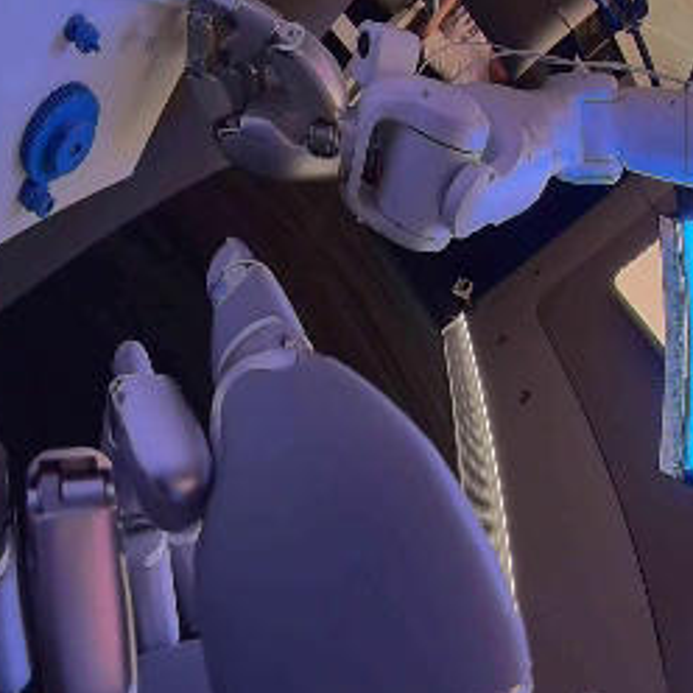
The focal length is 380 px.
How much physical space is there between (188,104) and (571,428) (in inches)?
78.62

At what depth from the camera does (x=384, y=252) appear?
2875mm

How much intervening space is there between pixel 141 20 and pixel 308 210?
5.977 feet

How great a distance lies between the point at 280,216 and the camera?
165.6cm

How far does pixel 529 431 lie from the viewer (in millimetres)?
1951

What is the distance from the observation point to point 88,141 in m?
0.202

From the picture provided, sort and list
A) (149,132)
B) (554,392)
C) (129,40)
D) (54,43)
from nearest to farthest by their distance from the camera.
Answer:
(54,43)
(129,40)
(149,132)
(554,392)

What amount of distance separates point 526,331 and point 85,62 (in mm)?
2682

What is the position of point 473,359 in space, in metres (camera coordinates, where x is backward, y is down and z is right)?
(-2.685, 0.054, 0.909)

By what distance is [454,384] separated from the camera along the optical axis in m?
2.661

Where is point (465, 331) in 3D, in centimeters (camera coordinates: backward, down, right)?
(-297.5, -11.0, 93.6)

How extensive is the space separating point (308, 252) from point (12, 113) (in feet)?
5.242

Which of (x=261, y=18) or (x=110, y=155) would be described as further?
(x=110, y=155)

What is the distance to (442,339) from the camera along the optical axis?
318.6cm

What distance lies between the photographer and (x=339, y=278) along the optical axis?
6.205 ft

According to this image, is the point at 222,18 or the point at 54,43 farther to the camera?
the point at 222,18

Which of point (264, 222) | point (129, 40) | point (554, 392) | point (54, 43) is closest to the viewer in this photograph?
point (54, 43)

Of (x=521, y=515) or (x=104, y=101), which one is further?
(x=521, y=515)

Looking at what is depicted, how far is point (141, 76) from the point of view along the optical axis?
24.7cm

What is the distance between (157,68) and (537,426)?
211.1 centimetres

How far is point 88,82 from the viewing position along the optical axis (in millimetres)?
191

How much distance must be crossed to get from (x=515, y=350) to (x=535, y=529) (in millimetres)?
1097

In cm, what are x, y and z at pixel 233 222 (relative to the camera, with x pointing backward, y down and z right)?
(-126.6, -35.8, -38.0)
